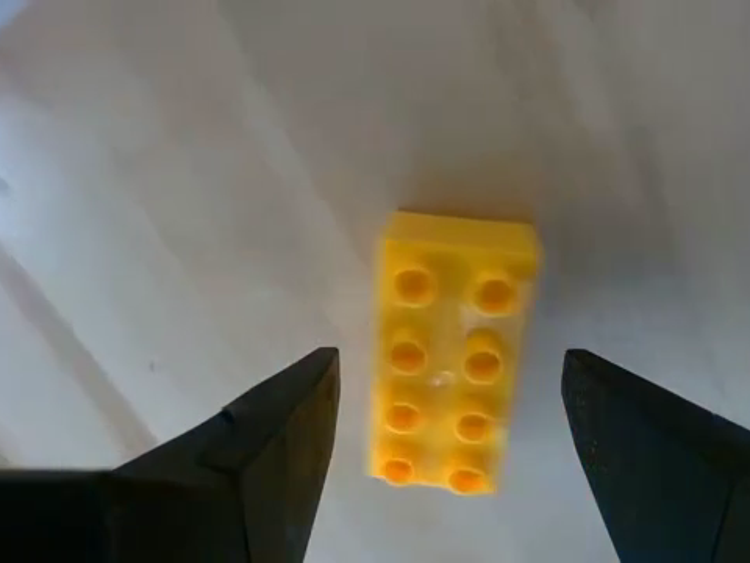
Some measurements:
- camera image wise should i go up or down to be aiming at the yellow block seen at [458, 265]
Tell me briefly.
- Up, in the camera frame.
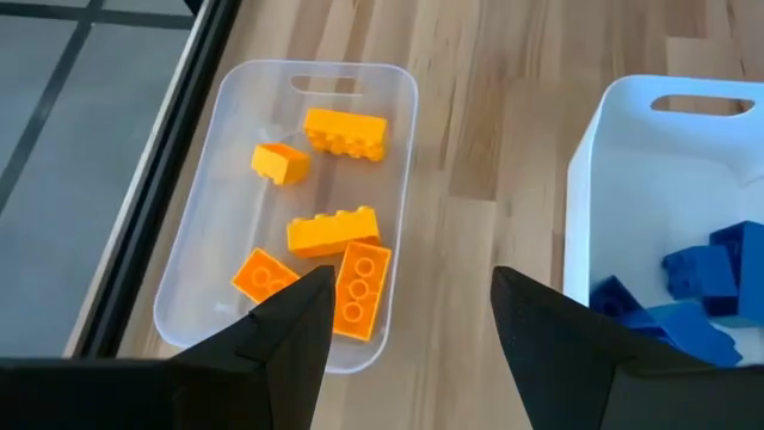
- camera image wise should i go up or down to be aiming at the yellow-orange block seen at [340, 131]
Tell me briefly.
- Up, in the camera frame.
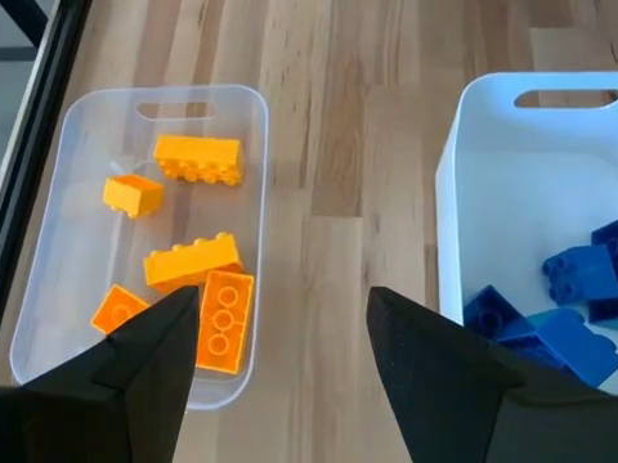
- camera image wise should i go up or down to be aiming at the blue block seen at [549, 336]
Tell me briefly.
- Down, in the camera frame.
